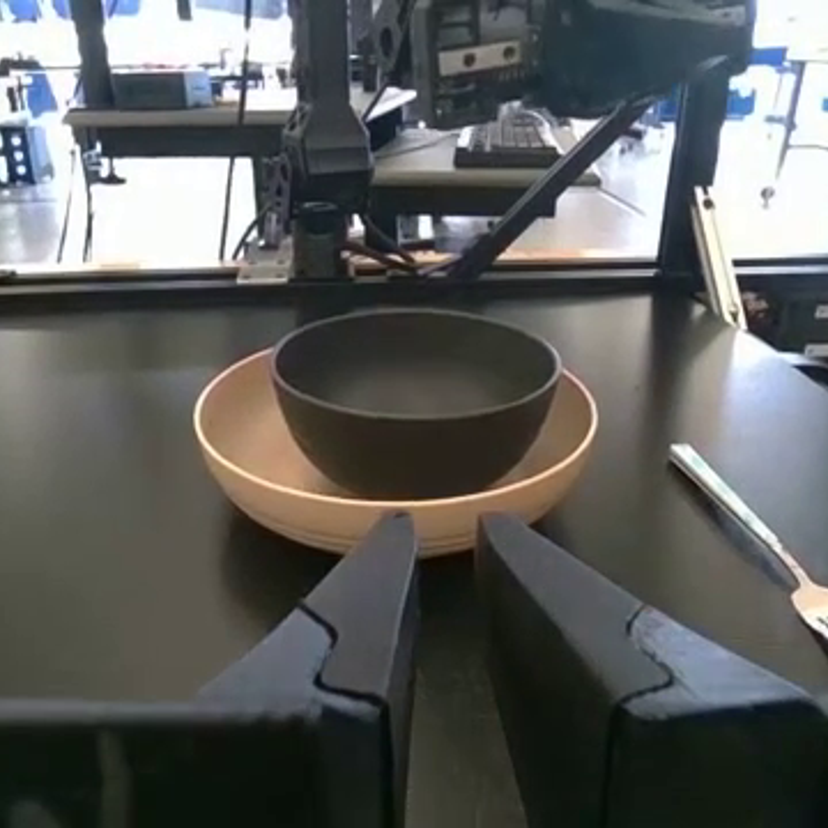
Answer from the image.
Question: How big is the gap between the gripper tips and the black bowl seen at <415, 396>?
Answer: 35 cm.

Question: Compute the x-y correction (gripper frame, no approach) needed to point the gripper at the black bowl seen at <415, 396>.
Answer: Right 1 cm, down 9 cm.

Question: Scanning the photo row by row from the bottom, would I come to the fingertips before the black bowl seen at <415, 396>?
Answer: Yes.

